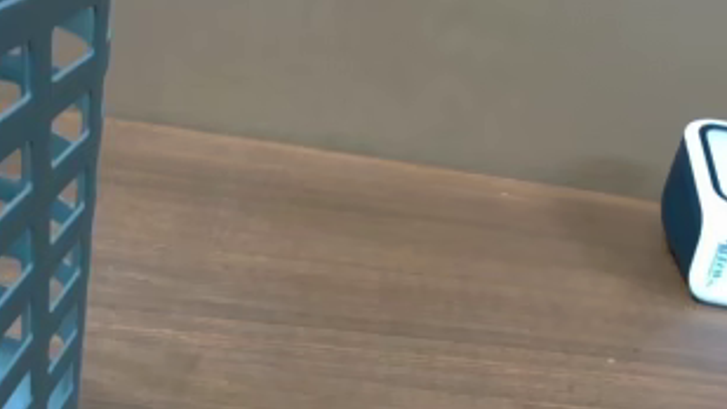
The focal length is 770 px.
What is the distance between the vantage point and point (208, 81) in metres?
0.627

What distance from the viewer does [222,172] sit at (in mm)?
565

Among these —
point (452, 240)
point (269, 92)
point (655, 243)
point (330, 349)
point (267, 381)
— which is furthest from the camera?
point (269, 92)

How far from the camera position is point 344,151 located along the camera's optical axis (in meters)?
0.645

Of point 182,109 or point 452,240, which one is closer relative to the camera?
point 452,240

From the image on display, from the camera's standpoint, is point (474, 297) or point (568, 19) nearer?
point (474, 297)

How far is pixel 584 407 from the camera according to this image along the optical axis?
384 millimetres

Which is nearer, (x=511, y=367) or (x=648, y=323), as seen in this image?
(x=511, y=367)

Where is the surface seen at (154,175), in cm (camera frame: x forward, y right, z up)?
(55.0, -14.9, 2.0)

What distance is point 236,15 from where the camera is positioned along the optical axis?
603 mm

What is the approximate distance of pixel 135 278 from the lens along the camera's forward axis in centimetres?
43.4

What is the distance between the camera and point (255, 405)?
355mm

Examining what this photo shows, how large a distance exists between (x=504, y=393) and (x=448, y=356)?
0.124 feet

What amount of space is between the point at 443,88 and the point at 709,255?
0.795 feet

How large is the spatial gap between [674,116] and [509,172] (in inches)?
5.44

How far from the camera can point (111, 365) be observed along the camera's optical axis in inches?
14.43

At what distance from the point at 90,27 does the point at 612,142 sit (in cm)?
50.4

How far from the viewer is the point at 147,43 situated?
61.7cm

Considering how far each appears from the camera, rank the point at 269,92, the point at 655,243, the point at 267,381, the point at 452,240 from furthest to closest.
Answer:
1. the point at 269,92
2. the point at 655,243
3. the point at 452,240
4. the point at 267,381

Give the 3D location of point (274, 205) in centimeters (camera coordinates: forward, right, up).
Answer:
(53.1, -6.1, -0.1)

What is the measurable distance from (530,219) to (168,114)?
0.308m

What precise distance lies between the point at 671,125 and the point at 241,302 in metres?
0.388

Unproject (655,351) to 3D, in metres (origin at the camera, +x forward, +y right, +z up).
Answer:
(0.438, 0.171, -0.086)
